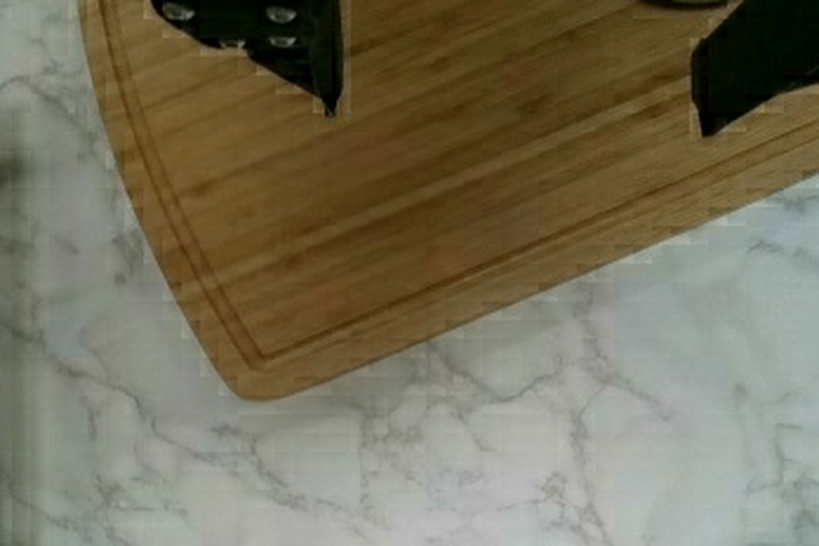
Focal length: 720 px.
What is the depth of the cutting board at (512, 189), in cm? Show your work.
Real size ≈ 35.8 cm
Opposite edges: (128, 189), (777, 189)
Apparent size = 777 - 128 = 649 px
Distance = focal length × real size / apparent size = 720 × 35.8 / 649 = 39.7 cm
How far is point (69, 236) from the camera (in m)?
0.428
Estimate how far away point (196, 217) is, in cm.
40.6
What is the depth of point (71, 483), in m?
0.399
